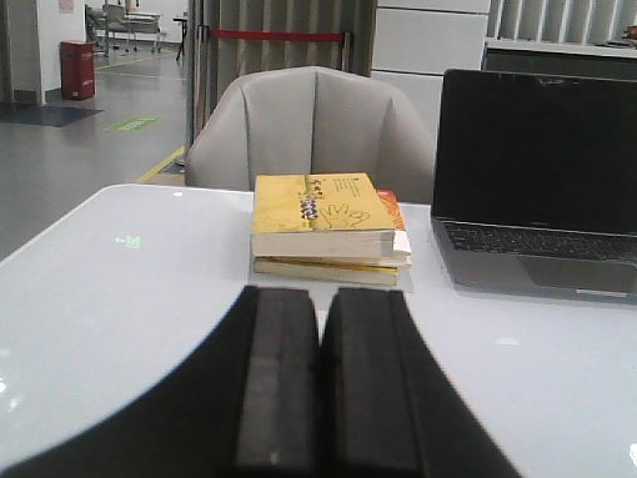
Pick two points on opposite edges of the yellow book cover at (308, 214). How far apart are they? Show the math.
True size ≈ 14.5 cm
Endpoints: (254, 214), (389, 214)
Size in pixels = 389 − 254 = 135 px
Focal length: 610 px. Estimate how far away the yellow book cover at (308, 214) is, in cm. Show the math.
Depth = focal length × true size / size in pixels = 610 × 14.5 / 135 = 65.5 cm
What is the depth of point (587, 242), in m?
0.785
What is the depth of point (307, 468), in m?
0.070
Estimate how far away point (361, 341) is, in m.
0.096
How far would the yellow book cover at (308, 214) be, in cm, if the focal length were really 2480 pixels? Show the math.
Depth = focal length × true size / size in pixels = 2480 × 14.5 / 135 = 266.4 cm
